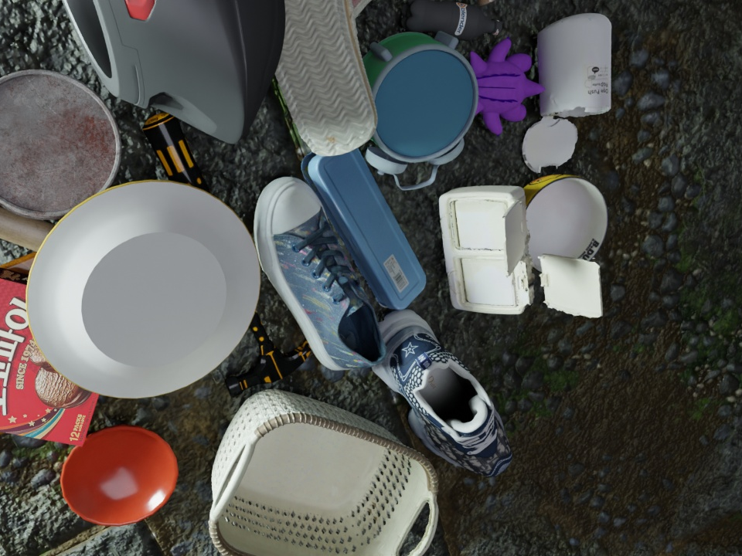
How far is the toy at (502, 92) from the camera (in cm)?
77.1
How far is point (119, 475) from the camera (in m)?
0.764
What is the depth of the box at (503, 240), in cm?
76.0
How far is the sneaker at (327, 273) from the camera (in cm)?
75.3
